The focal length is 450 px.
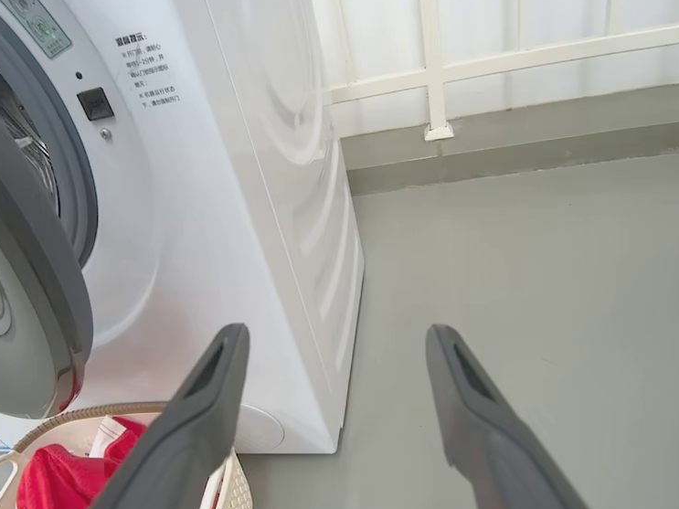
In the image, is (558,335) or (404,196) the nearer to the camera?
(558,335)

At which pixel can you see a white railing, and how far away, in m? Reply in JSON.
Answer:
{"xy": [433, 46], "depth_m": 1.200}

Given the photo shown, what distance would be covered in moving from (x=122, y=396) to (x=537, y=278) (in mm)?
708

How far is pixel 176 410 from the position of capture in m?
0.079

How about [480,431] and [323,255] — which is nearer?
[480,431]

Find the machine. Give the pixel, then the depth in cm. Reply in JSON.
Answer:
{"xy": [250, 165], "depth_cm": 39.1}

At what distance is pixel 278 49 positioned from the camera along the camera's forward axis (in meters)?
0.507

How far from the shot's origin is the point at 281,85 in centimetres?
50.7

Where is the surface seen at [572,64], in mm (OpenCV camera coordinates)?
(649, -527, 1317)

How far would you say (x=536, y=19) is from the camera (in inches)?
47.45

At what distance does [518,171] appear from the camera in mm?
1194

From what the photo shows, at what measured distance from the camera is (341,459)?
1.904ft

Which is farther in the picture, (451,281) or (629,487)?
(451,281)

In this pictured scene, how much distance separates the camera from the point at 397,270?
94.6cm

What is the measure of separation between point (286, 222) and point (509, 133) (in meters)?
0.959

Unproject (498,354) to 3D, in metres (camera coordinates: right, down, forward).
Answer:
(0.246, 0.155, 0.687)

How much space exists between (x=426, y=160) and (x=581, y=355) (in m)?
0.699

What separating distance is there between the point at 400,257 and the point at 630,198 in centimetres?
50.4

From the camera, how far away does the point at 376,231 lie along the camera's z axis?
3.624 feet
